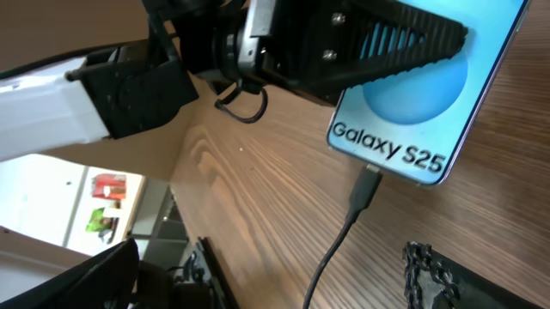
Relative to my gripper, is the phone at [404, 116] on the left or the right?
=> Right.
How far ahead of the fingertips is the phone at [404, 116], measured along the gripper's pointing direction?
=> 0.072 metres.
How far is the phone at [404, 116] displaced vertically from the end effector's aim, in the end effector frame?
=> 0.028 metres up.
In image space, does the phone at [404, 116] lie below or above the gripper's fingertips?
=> Above.
